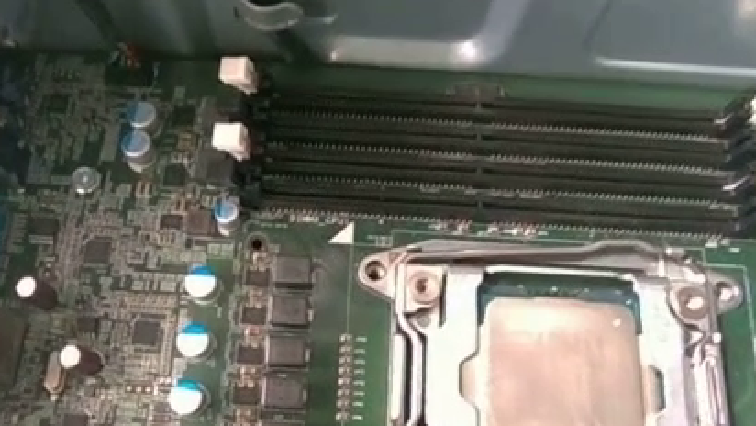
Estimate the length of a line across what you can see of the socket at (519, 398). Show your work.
Real size ≈ 8.3 cm
Edge pixels: (389, 398), (725, 398)
Size in the image = 725 - 389 = 336 px
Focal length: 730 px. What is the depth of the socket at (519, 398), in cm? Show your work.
Depth = focal length * real size / size in the image = 730 * 8.3 / 336 = 18.0 cm
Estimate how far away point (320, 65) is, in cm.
21.8
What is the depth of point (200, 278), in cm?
18.5
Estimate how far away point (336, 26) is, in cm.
20.9
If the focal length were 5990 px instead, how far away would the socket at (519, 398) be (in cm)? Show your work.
Depth = focal length * real size / size in the image = 5990 * 8.3 / 336 = 148.0 cm
